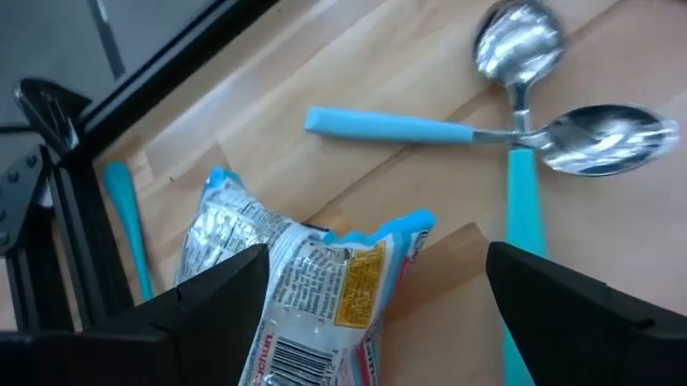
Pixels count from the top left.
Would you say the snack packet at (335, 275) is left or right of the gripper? Looks like left.
